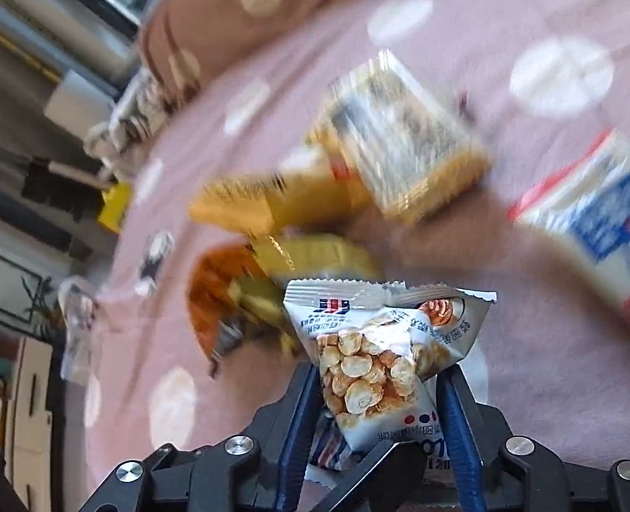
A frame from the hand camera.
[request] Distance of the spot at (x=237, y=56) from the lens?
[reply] roughly 55.1 cm
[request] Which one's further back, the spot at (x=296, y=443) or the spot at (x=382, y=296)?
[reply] the spot at (x=382, y=296)
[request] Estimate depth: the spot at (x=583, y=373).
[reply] roughly 11.0 cm
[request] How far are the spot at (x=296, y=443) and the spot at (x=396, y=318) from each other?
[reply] roughly 4.6 cm
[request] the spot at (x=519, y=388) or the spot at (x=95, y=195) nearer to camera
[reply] the spot at (x=519, y=388)
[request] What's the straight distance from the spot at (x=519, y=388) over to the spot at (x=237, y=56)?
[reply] roughly 60.5 cm
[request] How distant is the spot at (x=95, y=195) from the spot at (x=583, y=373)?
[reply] roughly 148.0 cm
